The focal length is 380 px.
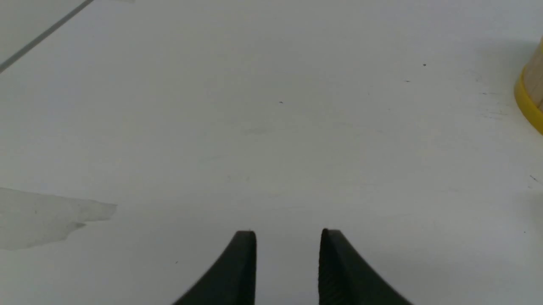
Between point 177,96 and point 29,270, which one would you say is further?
point 177,96

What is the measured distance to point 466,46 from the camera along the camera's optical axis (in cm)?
48.1

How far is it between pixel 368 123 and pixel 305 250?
152 mm

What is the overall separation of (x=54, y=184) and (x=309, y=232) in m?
0.180

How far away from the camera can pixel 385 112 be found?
364mm

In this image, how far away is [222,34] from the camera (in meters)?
0.454

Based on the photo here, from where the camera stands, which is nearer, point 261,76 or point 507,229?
point 507,229

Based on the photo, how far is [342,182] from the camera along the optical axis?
0.293 metres

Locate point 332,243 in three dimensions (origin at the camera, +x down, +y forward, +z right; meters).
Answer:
(0.023, 0.103, 0.016)

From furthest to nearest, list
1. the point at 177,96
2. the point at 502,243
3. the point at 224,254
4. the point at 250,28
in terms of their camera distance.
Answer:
the point at 250,28
the point at 177,96
the point at 502,243
the point at 224,254

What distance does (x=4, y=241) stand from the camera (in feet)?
0.767

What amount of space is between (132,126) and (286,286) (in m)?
0.188

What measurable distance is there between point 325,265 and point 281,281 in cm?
13.2

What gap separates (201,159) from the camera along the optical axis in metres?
0.298

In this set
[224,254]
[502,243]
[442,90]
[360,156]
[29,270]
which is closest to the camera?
[224,254]

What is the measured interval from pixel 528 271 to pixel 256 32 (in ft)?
1.194

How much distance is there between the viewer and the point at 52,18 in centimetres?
45.1

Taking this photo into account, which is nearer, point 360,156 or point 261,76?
point 360,156

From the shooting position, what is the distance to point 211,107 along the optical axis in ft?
1.144

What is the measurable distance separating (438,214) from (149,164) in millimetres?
215

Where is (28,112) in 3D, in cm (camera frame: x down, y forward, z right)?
(-3.8, 32.4, -20.6)

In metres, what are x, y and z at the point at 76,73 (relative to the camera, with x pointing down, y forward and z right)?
(-0.081, 0.371, -0.190)

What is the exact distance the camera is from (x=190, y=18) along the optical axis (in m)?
0.480
